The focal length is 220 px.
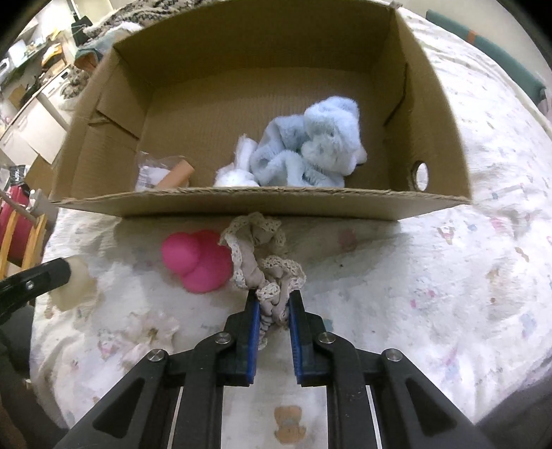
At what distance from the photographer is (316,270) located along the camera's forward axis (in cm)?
14.7

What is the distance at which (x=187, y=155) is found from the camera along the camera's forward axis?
7.86 inches

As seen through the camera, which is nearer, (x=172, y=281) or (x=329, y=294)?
(x=329, y=294)

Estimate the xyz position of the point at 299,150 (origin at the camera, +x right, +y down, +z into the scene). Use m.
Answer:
(0.017, -0.052, 0.146)

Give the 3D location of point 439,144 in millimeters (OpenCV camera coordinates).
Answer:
(99, -51, 99)

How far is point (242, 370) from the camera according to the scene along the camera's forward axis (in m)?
0.059

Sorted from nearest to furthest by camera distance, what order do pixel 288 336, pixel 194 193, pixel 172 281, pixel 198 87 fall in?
pixel 194 193
pixel 288 336
pixel 172 281
pixel 198 87

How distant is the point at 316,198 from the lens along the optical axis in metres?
0.095

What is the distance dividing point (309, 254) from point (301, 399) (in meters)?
0.101

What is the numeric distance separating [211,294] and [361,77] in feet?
0.875

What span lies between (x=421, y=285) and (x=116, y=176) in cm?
29.3

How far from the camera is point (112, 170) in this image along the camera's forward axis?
0.176 metres

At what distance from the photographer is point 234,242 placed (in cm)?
11.2

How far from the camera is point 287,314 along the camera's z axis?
0.349 ft

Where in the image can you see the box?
[262,205]

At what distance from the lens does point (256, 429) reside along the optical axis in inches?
3.57

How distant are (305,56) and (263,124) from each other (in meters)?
0.098

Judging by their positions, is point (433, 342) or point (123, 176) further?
point (123, 176)
